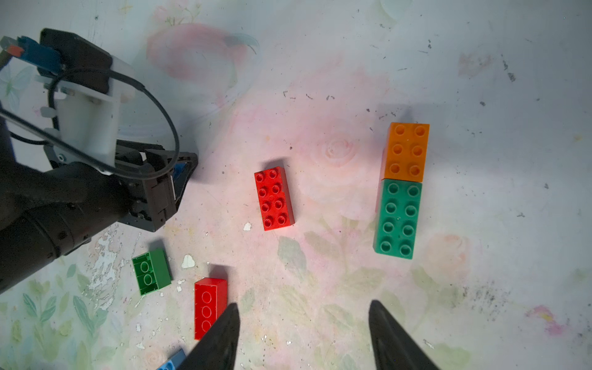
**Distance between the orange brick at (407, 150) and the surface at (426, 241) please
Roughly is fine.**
0.09 m

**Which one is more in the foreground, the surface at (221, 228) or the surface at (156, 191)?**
The surface at (156, 191)

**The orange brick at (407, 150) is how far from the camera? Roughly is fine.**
0.19 m

